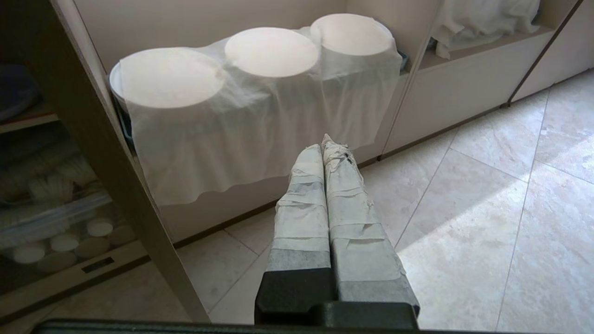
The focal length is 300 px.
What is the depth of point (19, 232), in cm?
64.1
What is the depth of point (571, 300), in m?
0.900
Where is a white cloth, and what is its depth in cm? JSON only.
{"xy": [260, 116], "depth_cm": 74.1}
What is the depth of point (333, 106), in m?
0.843
